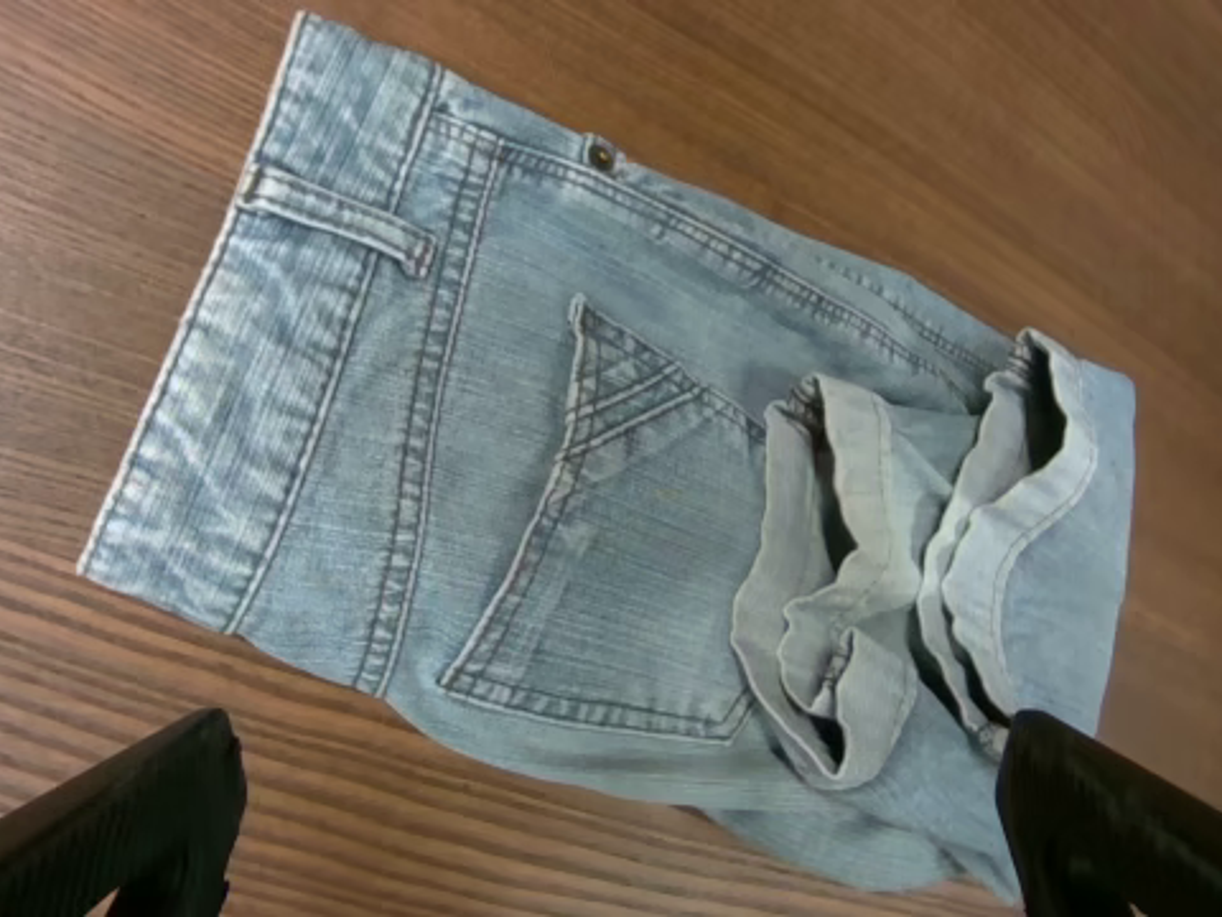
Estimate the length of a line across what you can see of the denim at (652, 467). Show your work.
Real size ≈ 21.8 cm
Opposite edges: (517, 771), (764, 220)
Size in the image = sqrt((764 - 517)^2 + (771 - 220)^2) = 604 px
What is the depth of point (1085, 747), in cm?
8.1
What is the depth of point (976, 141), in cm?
40.4
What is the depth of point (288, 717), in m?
0.255
